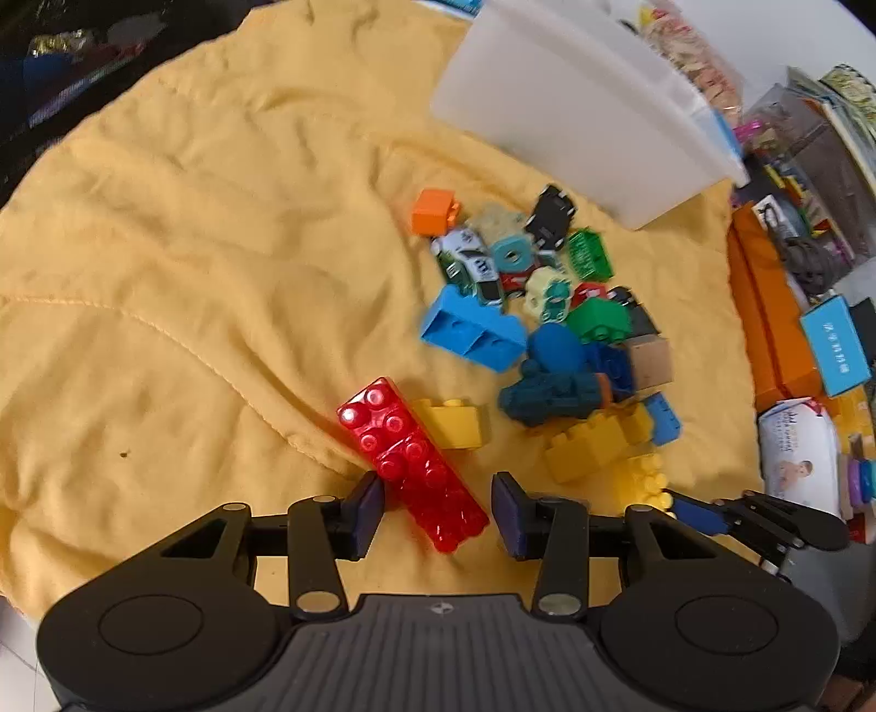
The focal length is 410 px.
What's the as-the-crow-flies distance from the dark teal toy train seen at column 553, row 391 to the light blue brick seen at column 471, row 332 in inches?
=> I get 2.0 in.
What's the as-the-crow-flies distance from the orange brick seen at column 435, row 211 to the yellow blanket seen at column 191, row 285 in inches?
=> I get 5.2 in.
What's the as-the-crow-flies distance from the short yellow brick seen at column 451, row 421 to the white bin seen at column 575, row 114 in inches?
=> I get 10.0 in.
Does the light blue brick seen at column 471, row 332 fit in 0.5 in of space side to side? (yes/no)
=> no
